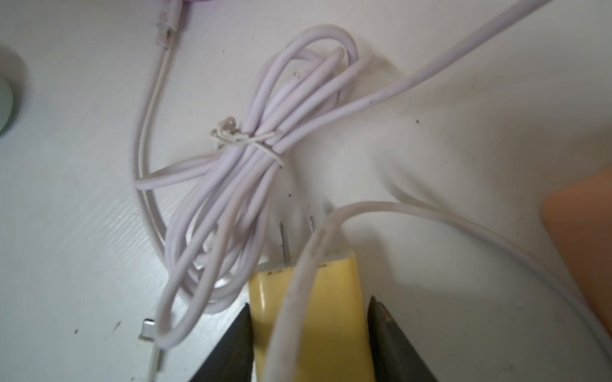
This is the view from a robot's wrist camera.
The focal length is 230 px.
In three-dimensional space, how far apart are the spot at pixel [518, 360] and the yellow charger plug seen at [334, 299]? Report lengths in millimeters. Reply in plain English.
The real-world distance between the spot at pixel [518, 360] and the yellow charger plug seen at [334, 299] is approximately 84 mm.
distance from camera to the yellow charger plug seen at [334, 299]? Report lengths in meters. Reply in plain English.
The range from the camera to the yellow charger plug seen at [334, 299] is 0.083 m.
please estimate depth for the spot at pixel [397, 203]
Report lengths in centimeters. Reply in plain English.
The camera is separated from the spot at pixel [397, 203] by 10.7 cm.
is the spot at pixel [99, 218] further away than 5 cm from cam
Yes
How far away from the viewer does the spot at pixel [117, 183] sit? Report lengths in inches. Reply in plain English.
The depth of the spot at pixel [117, 183] is 4.7 in.
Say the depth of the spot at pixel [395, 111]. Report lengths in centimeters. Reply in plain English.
Along the camera's viewing axis, the spot at pixel [395, 111] is 11.1 cm out.
